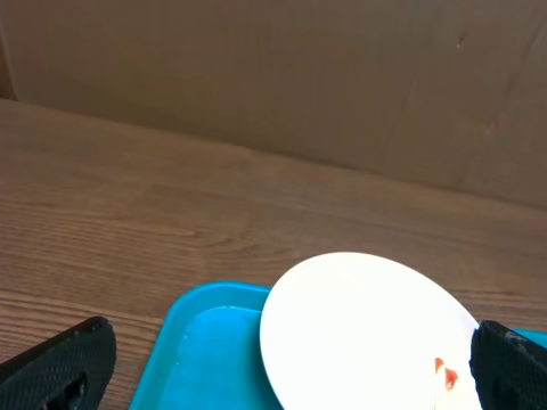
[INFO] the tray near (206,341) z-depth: 27.9 cm
